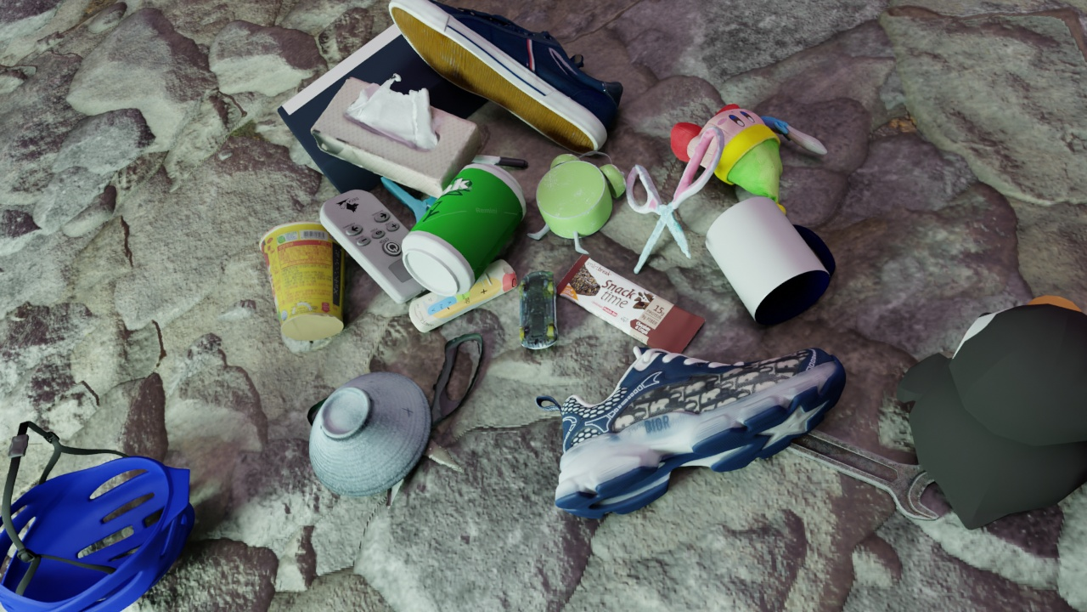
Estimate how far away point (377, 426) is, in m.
0.754
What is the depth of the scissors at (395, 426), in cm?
82.1
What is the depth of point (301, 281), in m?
0.840
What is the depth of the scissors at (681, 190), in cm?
80.8
